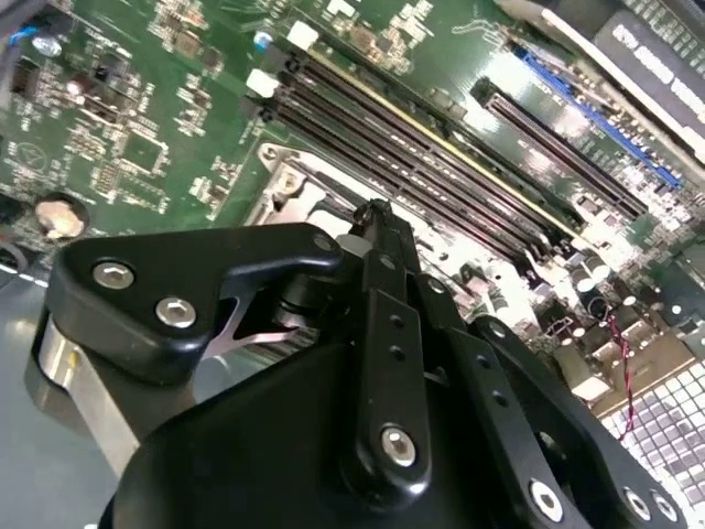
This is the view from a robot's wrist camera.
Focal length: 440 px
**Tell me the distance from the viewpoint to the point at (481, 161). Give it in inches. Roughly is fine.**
6

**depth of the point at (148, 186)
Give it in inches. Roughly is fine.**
8

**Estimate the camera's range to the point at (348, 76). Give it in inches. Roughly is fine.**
5

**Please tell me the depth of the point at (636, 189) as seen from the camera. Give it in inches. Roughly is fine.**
8

